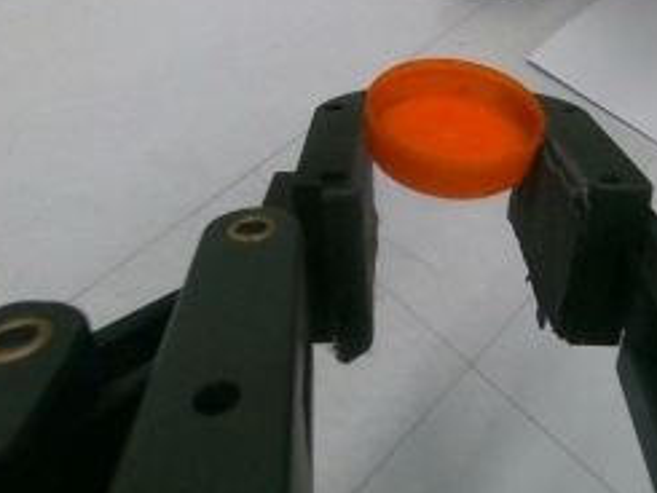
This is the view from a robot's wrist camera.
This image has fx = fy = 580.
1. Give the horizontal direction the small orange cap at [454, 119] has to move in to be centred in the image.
left
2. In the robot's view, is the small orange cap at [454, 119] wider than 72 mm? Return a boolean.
False
